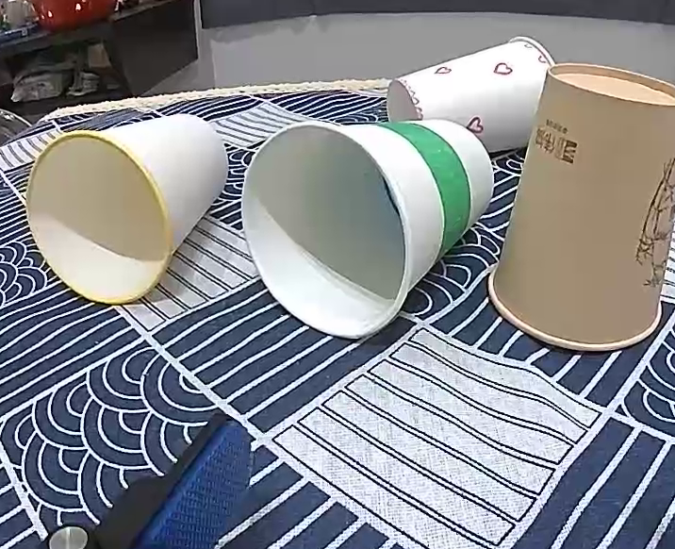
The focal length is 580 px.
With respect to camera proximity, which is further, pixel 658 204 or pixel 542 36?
pixel 542 36

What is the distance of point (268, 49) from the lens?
1063 mm

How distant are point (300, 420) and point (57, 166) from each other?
14.5cm

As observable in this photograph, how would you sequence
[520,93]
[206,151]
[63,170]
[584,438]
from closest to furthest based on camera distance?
[584,438] < [63,170] < [206,151] < [520,93]

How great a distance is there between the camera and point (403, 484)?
149mm

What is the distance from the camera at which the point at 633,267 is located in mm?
169

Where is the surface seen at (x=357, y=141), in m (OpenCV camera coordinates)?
(0.005, -0.041, 0.177)

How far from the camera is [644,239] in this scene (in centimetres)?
16.5

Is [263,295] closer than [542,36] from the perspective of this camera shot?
Yes

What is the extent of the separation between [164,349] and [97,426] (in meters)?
0.04

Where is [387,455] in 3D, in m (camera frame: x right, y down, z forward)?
(0.013, 0.051, 0.158)

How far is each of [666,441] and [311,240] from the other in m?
0.15

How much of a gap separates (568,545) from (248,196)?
156 mm

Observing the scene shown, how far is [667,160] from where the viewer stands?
154mm

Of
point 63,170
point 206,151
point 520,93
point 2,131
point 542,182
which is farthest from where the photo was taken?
point 2,131

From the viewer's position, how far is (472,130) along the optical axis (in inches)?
12.25

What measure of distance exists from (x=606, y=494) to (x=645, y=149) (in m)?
0.10

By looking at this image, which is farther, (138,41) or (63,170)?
(138,41)

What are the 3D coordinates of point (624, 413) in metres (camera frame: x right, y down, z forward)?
(0.086, 0.044, 0.159)

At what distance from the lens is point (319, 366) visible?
0.635 feet

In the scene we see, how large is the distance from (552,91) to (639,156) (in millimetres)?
33

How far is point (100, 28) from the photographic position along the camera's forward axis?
0.78 meters

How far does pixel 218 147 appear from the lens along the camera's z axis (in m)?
0.28
